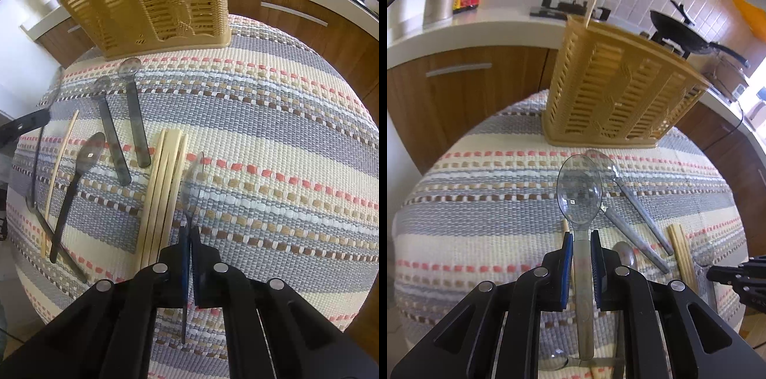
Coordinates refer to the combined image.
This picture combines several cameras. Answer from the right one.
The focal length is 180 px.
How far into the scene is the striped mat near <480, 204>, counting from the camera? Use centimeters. The depth is 15.8 cm.
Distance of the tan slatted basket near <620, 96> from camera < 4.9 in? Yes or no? No
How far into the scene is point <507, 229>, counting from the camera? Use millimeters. 156 mm from the camera.
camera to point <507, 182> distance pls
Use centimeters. That's 17.6 cm.
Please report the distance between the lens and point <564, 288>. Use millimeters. Around 72 mm.
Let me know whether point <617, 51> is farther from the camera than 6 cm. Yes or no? Yes
